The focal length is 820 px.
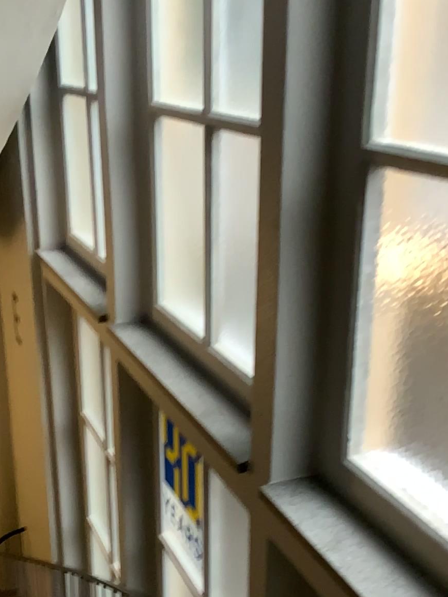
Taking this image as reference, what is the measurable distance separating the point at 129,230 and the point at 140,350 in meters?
0.61

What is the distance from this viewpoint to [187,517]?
362 centimetres

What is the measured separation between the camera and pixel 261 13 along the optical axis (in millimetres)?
2145

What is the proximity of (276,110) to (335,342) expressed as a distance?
64 centimetres

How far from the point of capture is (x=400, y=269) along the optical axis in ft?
7.21

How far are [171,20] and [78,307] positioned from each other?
1581 millimetres

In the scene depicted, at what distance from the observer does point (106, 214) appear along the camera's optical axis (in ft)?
12.6

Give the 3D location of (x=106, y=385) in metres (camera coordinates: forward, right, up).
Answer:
(4.21, -0.61, -0.45)

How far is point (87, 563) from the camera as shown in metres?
4.81

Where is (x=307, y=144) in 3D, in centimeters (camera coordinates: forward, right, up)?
(216, 22, 39)

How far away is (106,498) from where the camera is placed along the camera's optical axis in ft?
14.5

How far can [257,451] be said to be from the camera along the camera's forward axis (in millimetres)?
2442

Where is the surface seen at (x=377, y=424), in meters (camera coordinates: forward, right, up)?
(2.31, 0.43, -0.36)

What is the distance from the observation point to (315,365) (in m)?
2.34

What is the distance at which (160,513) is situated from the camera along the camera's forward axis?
156 inches

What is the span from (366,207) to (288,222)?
21 centimetres

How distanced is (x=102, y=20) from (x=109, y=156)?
56 cm

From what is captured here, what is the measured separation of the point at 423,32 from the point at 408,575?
1.36 m
